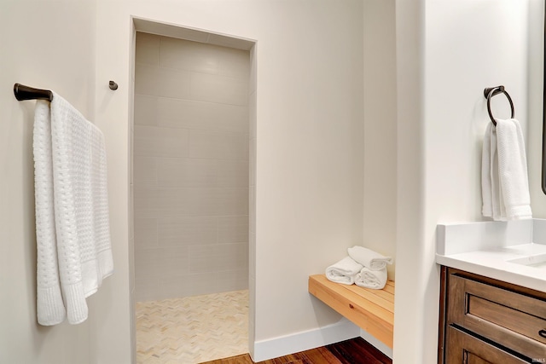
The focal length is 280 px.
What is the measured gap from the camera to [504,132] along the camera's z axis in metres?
1.10

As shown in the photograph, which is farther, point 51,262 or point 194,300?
point 194,300

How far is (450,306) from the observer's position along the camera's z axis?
40.5 inches

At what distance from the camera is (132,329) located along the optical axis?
1.58 metres

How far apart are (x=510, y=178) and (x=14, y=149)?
5.48 feet

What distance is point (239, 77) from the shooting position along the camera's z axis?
296 cm

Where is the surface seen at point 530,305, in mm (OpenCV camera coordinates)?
(747, 359, 808)

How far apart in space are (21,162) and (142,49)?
2.22 metres

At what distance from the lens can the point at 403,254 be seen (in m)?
1.11

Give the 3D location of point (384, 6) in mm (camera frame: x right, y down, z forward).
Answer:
(764, -1206, 1908)

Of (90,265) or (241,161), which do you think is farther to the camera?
(241,161)

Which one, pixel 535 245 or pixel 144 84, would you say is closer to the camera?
pixel 535 245

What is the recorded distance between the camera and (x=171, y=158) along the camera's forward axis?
270 cm

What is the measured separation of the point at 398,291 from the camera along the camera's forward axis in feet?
3.74

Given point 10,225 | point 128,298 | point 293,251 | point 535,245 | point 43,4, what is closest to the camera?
point 10,225

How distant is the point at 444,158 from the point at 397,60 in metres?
0.44

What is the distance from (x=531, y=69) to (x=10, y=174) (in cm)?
206

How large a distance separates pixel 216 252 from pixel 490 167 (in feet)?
7.93

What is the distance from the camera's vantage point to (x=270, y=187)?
71.4 inches

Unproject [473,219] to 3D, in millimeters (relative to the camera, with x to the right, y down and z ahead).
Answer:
(826, 155, 1148)

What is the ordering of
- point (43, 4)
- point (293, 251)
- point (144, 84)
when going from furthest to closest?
1. point (144, 84)
2. point (293, 251)
3. point (43, 4)

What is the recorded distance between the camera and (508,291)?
86 centimetres

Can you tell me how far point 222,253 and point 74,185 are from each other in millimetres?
2122
